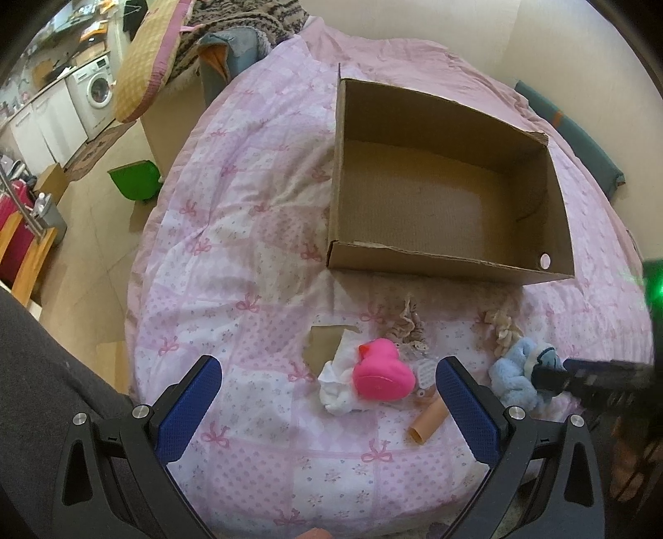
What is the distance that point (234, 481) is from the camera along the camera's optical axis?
0.465 feet

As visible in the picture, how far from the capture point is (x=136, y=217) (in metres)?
0.897

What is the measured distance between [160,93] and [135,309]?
669 mm

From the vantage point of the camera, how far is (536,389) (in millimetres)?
162

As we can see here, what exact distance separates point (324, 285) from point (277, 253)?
6.0cm

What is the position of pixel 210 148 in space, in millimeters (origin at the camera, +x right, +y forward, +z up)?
(-170, 303, 192)

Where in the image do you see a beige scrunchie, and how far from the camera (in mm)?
(504, 328), 215 mm

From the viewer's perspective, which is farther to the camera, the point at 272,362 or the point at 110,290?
the point at 110,290

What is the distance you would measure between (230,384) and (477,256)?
31.3cm

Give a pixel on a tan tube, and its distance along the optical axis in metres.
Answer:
[427,423], 0.178 metres

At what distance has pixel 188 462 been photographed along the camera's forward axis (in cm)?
14.1

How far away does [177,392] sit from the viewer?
74mm

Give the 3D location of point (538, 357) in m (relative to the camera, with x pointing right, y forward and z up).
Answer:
(0.192, 0.168, -0.069)

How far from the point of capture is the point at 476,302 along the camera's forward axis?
0.262m

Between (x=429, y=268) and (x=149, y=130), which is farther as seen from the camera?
(x=149, y=130)

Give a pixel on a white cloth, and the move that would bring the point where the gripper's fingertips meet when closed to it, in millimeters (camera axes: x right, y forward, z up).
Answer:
[338, 390], offset (8, 52, -48)

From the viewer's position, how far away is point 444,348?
23.0 cm

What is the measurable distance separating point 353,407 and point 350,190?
0.237 m

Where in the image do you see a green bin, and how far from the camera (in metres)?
(133,180), 0.788 metres

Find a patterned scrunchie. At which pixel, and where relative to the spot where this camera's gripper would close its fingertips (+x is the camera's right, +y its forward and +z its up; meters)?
(408,324), offset (0.075, 0.099, -0.005)

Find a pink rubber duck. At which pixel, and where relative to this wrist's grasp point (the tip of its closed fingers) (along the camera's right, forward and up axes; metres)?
[383, 371], offset (0.039, 0.037, -0.027)

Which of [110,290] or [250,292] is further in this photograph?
[110,290]

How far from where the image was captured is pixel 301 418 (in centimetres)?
18.1
